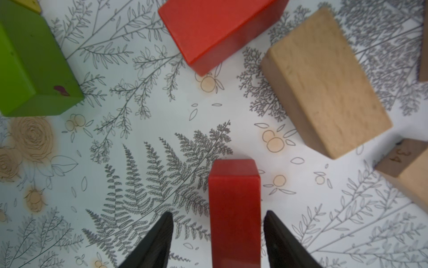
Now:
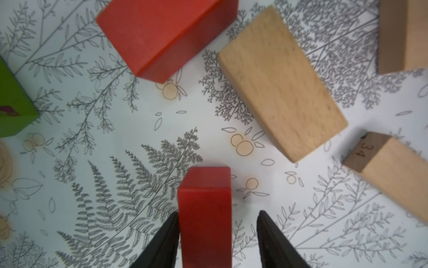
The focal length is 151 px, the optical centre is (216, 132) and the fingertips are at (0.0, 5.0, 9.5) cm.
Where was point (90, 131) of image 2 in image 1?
[128, 117]
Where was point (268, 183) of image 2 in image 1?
[295, 182]
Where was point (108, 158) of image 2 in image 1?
[142, 143]
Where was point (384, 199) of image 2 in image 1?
[416, 209]
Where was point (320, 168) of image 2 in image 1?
[351, 171]
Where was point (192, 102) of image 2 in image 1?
[228, 96]
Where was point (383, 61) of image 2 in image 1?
[424, 69]
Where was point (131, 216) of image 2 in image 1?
[158, 201]
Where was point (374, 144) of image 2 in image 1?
[412, 151]
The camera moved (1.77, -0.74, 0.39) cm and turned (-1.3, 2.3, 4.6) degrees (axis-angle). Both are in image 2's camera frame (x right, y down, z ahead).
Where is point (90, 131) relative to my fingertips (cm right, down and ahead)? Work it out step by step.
Same point in image 1: (128, 117)
Lens distortion: small
With the camera's turn undone = (128, 117) rotated by (1.3, -2.3, -4.6) degrees = (118, 121)
Disparity in x = 118 - 90 = 28 px
Pixels from centre = 118 - 216 = -98 px
Depth = (focal length * move right - pixels from centre * move ahead) / disparity = (151 * 1.77 - (-98) * 0.39) / 28 = (267.27 - (-38.22)) / 28 = 305.49 / 28 = 10.9 cm
Right of the camera = (x - centre x) * depth / focal length = (90 - 216) * 10.9 / 151 = -9.1 cm
Down from the camera = (y - centre y) * depth / focal length = (131 - 132) * 10.9 / 151 = -0.1 cm
Offset = (right, down, depth) - fingertips = (-9.1, -0.1, 10.9) - (0.0, 5.0, 9.5) = (-9.1, -5.1, 1.4) cm
If I closed now, would that point be between the fingertips? no
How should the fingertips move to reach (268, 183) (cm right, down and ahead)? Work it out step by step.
Same point in image 1: (295, 182)
Lens distortion: small
With the camera's turn undone = (295, 182) rotated by (1.3, -2.3, -4.6) degrees = (290, 171)
Disparity in x = 290 - 268 = 22 px
Pixels from centre = 290 - 216 = 74 px
Depth = (focal length * move right - pixels from centre * move ahead) / disparity = (151 * 1.77 - 74 * 0.39) / 22 = (267.27 - 28.86) / 22 = 238.41 / 22 = 10.8 cm
Right of the camera: about 3.7 cm
Down from the camera: about 3.4 cm
Offset = (right, down, depth) - fingertips = (3.7, 3.4, 10.8) - (0.0, 5.0, 9.5) = (3.7, -1.6, 1.3) cm
If I closed now, would that point be between the fingertips? no
